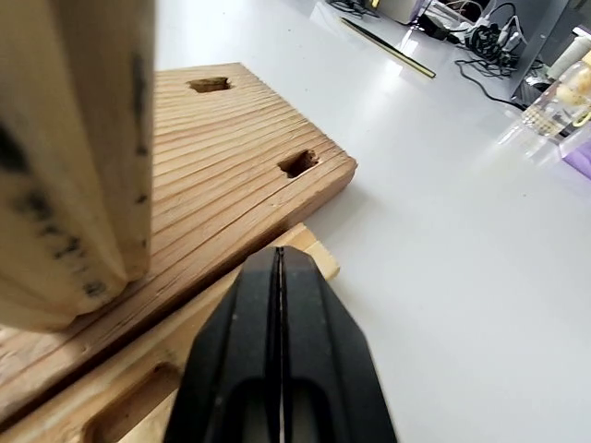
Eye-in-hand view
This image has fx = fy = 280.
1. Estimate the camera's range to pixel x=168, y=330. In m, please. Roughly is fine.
0.10 m or so.
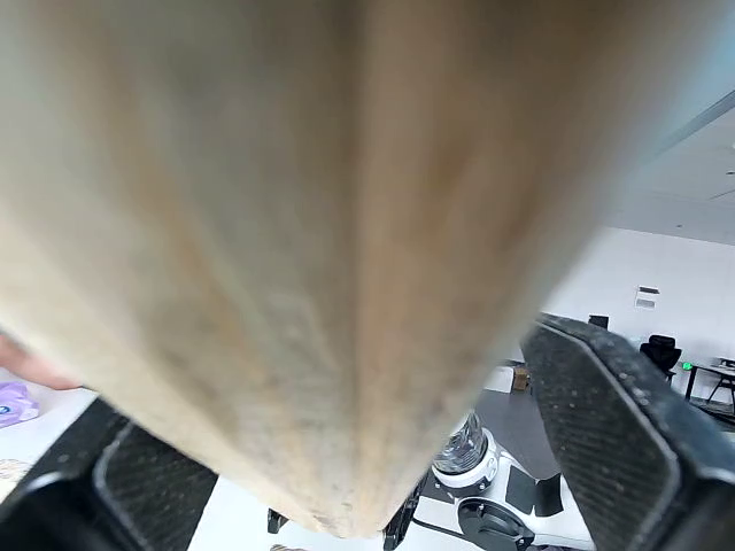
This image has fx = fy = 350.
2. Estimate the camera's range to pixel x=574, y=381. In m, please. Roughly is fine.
0.07 m or so.
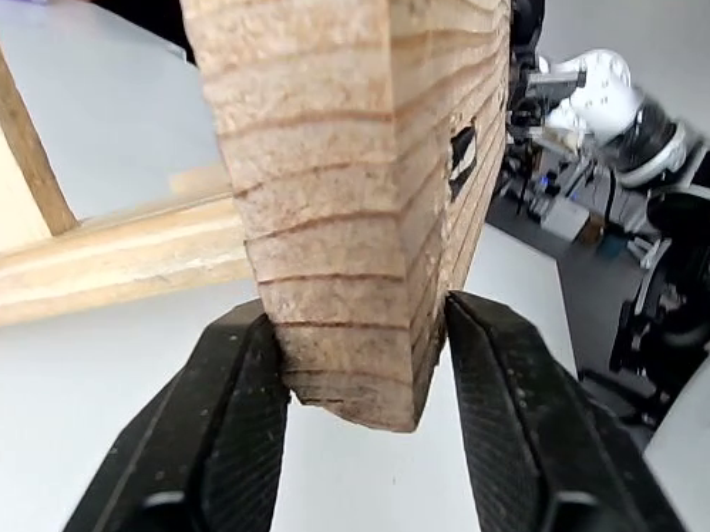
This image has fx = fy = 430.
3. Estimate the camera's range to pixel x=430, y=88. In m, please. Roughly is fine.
0.07 m or so.
